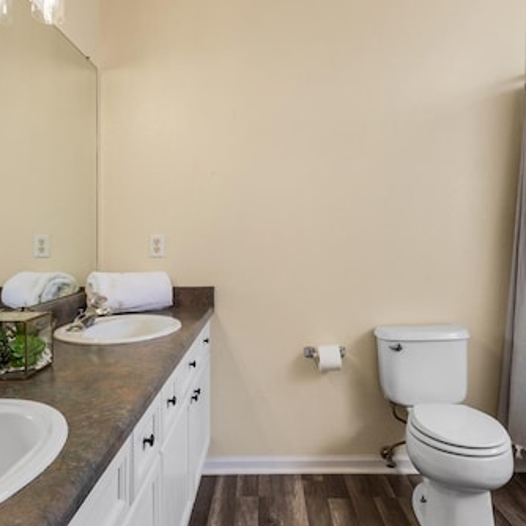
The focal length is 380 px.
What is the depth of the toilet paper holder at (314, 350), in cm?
181.7
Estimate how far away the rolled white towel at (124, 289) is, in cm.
164.4
